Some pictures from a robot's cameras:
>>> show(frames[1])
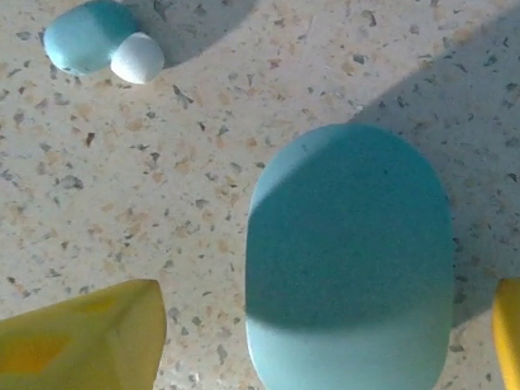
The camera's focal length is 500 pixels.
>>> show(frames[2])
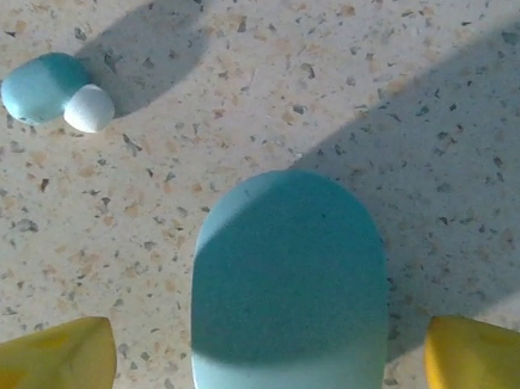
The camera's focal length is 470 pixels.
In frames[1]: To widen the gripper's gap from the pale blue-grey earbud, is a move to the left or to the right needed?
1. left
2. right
2
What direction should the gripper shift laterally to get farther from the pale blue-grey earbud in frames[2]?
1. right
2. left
1
